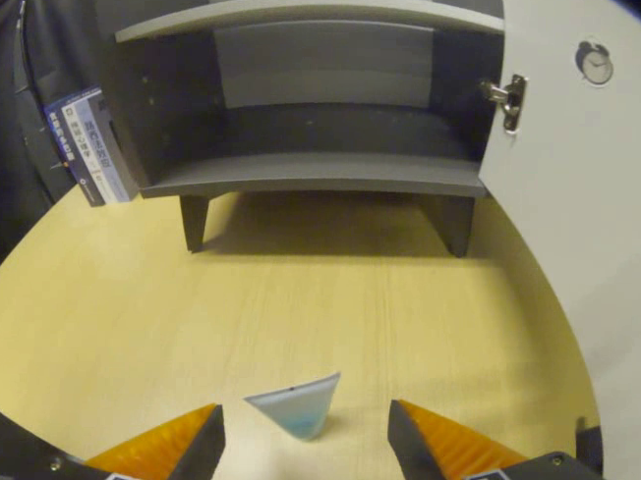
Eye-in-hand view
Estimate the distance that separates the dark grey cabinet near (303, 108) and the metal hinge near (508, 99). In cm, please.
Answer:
Best guess: 34.0 centimetres.
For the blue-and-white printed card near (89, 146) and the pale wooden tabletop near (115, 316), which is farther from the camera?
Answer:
That would be the blue-and-white printed card.
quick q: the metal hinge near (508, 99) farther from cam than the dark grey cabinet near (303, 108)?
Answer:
no
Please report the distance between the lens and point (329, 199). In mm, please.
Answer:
It's about 452 millimetres away.
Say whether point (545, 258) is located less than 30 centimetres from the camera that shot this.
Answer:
yes
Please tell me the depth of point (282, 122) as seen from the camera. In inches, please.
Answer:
I'd estimate 16.4 inches.
